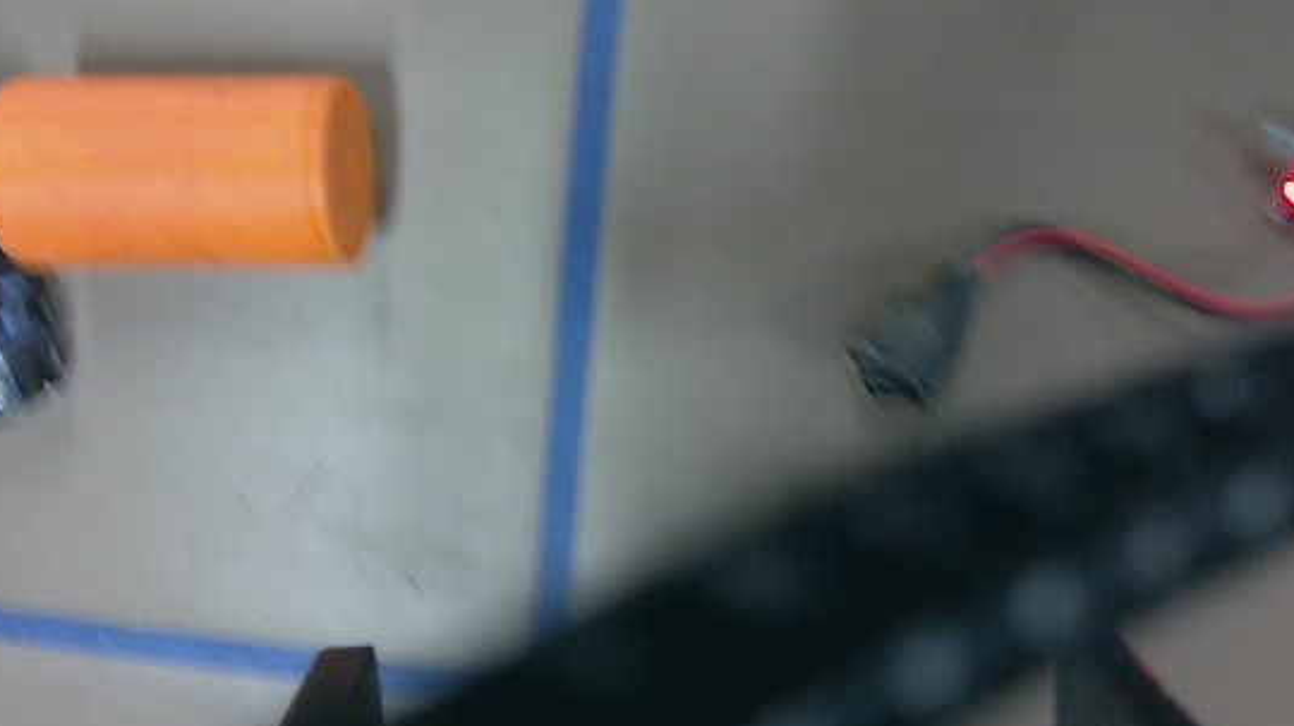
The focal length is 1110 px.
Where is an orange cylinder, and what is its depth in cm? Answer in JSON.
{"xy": [101, 168], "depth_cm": 26.0}
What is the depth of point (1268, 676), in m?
0.304
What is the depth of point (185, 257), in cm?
27.0
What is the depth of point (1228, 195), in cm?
28.7
